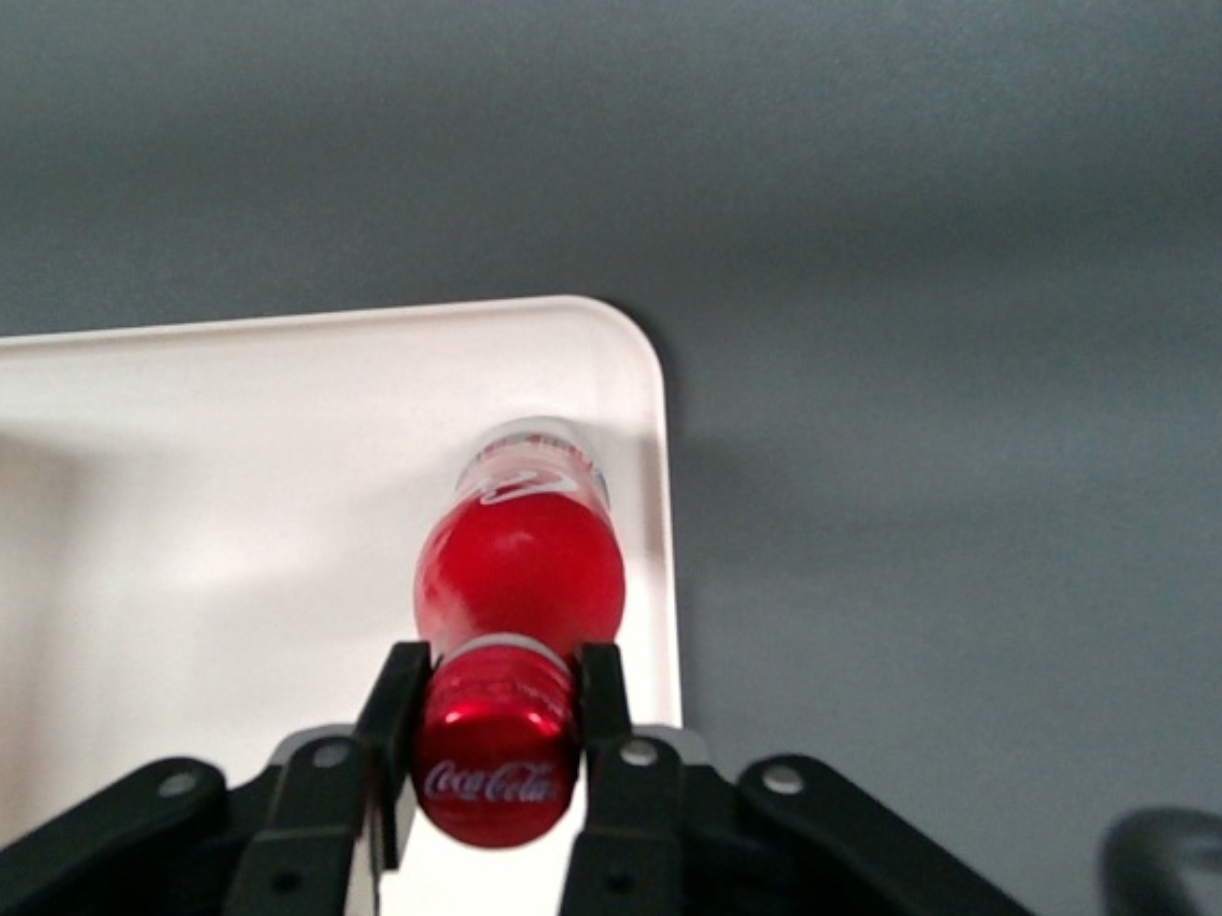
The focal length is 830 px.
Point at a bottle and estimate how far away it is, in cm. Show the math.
Location: (520, 565)
Edges: (418, 631), (612, 633)
Apparent span = sqrt((612 - 418)^2 + (633 - 631)^2) = 194 px
True span ≈ 4.1 cm
Depth = focal length * true span / apparent span = 830 * 4.1 / 194 = 17.5 cm
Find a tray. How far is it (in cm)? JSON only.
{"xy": [214, 498], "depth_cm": 31.6}
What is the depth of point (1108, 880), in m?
0.329
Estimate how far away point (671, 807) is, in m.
0.097
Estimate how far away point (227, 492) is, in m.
0.316
